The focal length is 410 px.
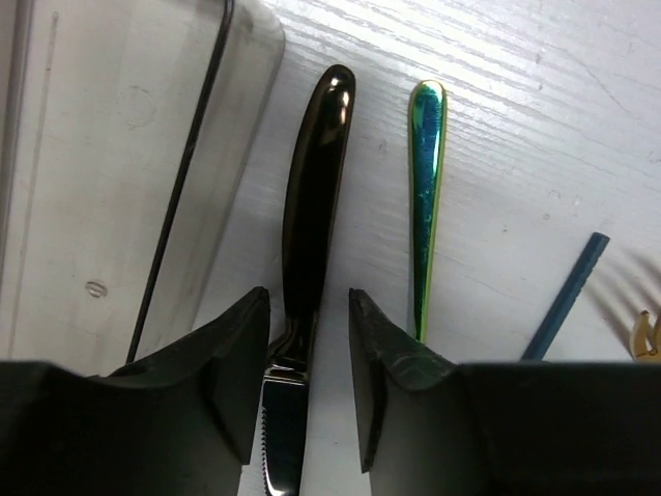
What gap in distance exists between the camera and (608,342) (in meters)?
0.15

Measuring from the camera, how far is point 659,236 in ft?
0.45

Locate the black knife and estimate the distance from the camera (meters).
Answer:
[310, 207], 0.134 meters

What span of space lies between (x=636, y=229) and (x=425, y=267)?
7.0 centimetres

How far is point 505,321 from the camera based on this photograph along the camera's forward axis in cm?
15.0

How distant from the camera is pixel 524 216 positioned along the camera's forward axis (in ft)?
0.45

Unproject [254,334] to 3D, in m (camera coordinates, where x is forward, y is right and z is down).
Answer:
(0.116, -0.022, 0.025)

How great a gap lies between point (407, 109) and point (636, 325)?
114 millimetres

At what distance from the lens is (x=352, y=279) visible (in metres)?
0.15

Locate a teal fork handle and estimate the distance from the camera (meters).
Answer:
(426, 196), 0.132 meters

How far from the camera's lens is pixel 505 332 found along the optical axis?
5.96 inches

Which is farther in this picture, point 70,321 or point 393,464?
point 70,321

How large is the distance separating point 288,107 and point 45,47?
3.05 inches

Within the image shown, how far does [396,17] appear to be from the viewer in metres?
0.12

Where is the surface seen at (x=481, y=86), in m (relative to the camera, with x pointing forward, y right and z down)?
(0.122, 0.045, -0.048)

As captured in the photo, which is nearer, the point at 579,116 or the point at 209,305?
the point at 579,116

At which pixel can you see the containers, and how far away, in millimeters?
(123,155), 134 millimeters

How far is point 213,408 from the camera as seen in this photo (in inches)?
3.00

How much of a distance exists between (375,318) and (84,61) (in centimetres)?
11.8
